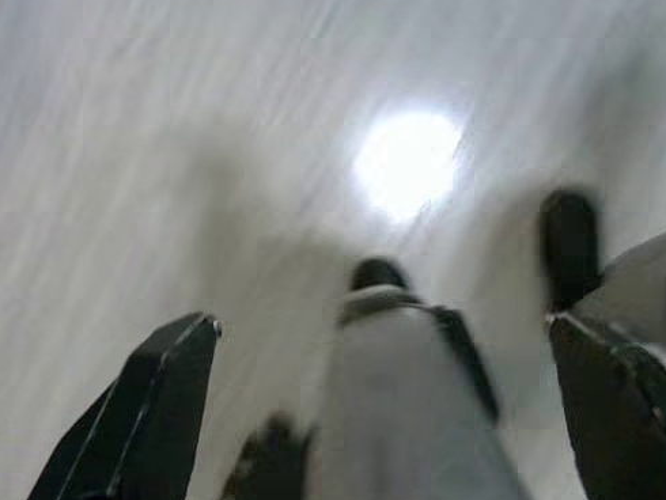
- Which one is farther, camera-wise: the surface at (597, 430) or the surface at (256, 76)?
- the surface at (256, 76)
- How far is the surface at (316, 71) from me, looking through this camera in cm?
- 57.7 cm
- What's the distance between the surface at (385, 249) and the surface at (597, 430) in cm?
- 50.9 cm
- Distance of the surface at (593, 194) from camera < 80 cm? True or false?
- true
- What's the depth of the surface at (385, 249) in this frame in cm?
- 59.6 cm
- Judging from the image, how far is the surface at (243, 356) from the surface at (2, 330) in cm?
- 26.8 cm
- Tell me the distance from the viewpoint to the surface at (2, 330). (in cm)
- 61.2 cm
